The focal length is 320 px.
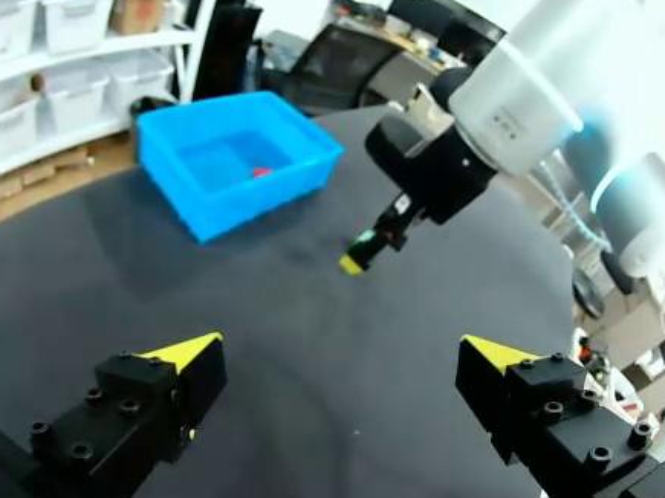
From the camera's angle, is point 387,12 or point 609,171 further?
point 387,12

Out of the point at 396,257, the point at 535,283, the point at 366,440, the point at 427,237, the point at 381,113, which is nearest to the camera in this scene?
the point at 366,440

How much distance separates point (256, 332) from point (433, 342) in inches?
8.27

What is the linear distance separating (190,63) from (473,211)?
55.39 inches

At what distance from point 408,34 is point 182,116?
3092 millimetres

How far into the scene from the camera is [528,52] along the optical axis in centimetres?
16.9

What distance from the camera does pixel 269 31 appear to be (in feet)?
6.30

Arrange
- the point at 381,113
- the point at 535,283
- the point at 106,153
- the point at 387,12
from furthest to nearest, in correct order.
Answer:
the point at 387,12 > the point at 106,153 > the point at 381,113 > the point at 535,283

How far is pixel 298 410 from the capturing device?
0.846 ft

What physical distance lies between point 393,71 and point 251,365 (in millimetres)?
2878

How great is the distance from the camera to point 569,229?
91.53 inches

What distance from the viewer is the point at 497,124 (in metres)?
0.21

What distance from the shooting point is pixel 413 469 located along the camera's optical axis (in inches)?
9.97

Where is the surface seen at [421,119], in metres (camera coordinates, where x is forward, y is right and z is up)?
(1.731, 0.519, 0.750)

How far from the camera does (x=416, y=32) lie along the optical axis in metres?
2.55

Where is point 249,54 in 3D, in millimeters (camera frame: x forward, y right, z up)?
(1626, -504, 1150)

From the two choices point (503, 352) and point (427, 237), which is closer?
point (503, 352)

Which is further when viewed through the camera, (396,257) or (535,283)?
(535,283)

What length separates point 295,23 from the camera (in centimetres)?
201.9

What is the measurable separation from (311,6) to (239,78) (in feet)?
3.23

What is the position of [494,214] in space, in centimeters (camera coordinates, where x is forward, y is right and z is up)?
(67.6, 37.4, 7.4)

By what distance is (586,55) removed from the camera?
142 mm

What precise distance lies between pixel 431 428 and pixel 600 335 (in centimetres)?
212.7
